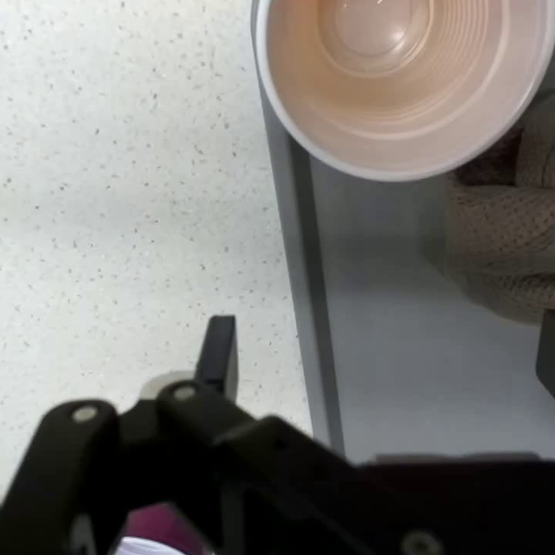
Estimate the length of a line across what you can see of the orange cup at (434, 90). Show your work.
Real size ≈ 8.7 cm
Edge pixels: (266, 90), (536, 90)
Size in the image = 536 - 266 = 270 px
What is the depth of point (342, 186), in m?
0.326
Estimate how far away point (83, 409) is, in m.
0.109
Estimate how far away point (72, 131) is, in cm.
31.9
